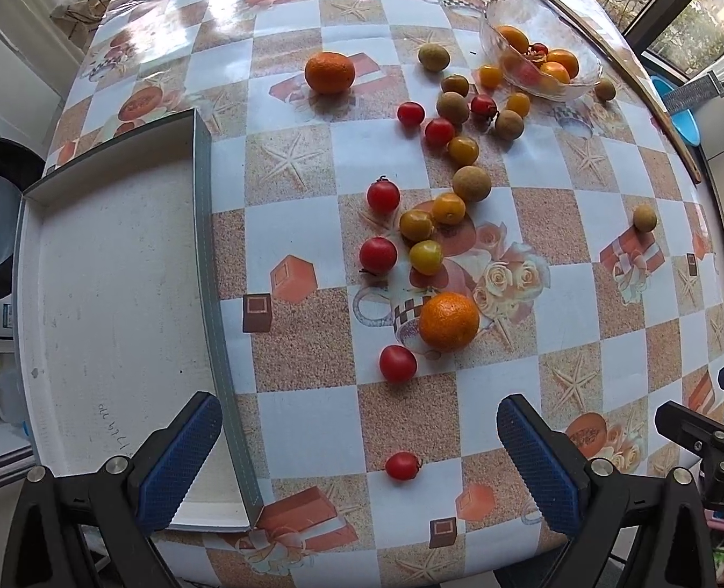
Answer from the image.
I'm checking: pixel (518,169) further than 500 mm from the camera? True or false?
false
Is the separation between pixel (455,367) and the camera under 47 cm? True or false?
true
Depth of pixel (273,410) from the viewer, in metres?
The depth is 0.204 m.
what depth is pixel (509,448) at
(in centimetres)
The camera is 9.5 cm from pixel (509,448).
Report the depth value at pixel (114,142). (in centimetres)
19.1 cm, roughly.
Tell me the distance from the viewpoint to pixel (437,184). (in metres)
That's 0.227 m.
